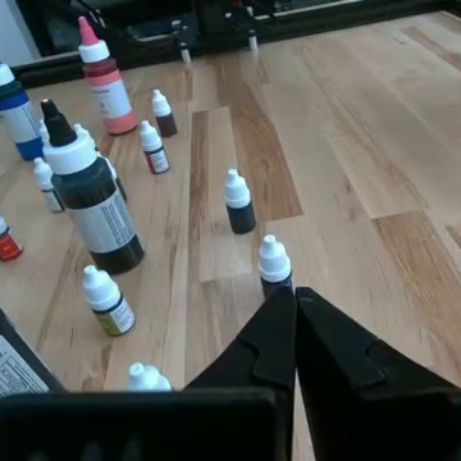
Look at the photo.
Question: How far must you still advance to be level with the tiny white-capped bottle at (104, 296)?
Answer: 0.105m forward.

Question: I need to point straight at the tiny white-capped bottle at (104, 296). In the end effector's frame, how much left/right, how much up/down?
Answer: Aligning the claw with the tiny white-capped bottle at (104, 296) in the gripper's frame takes 0.095m to the left and 0.058m down.

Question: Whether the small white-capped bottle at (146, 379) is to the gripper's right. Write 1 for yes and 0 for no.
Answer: 0

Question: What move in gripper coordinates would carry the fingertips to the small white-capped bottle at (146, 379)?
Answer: It's 0.057m to the left, 0.063m down and 0.044m forward in the gripper's frame.

